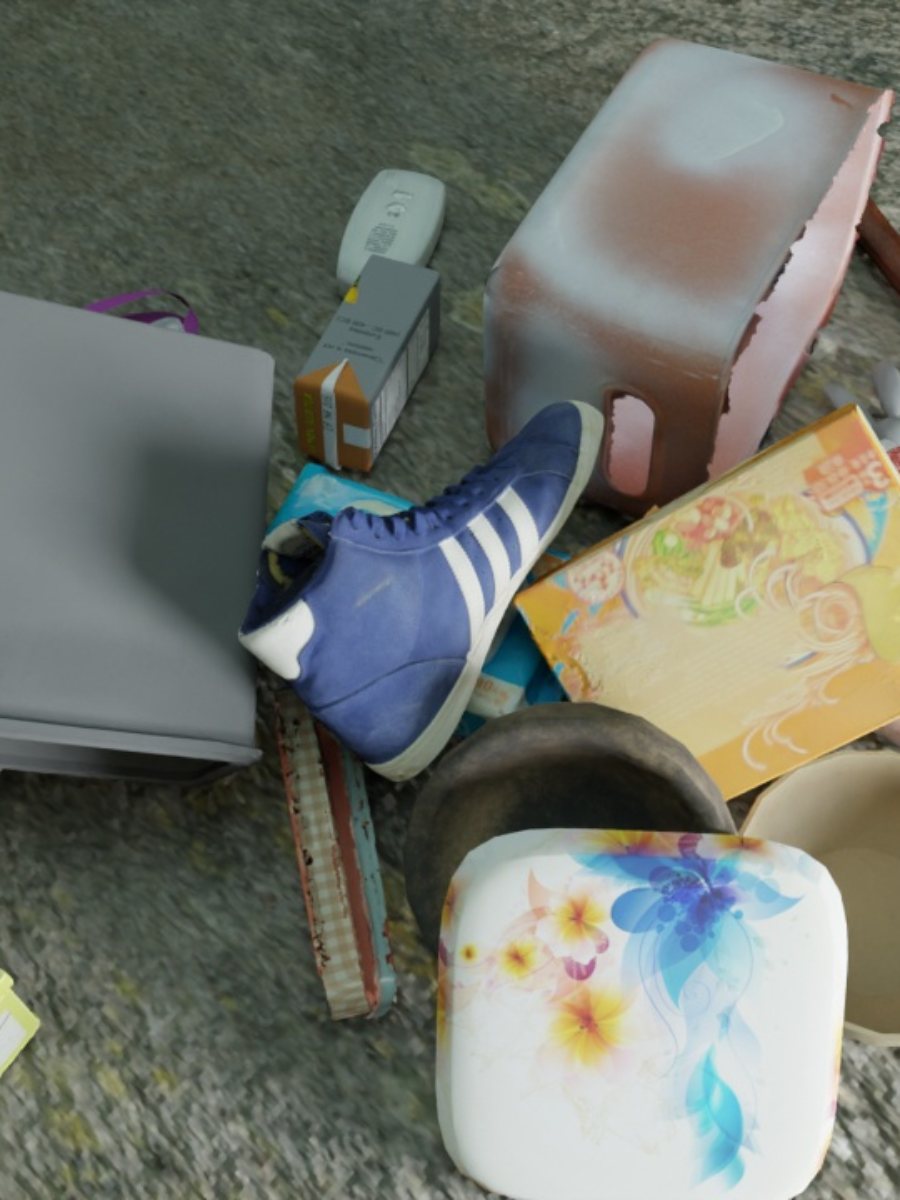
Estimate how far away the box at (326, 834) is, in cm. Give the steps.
Endpoints: (293, 694), (351, 1019)
Real size ≈ 17.4 cm
Size in pixels = sqrt((351 - 293)^2 + (1019 - 694)^2) = 330 px
Focal length ≈ 1530 px
Distance from the camera = focal length * real size / size in pixels = 1530 * 17.4 / 330 = 80.7 cm
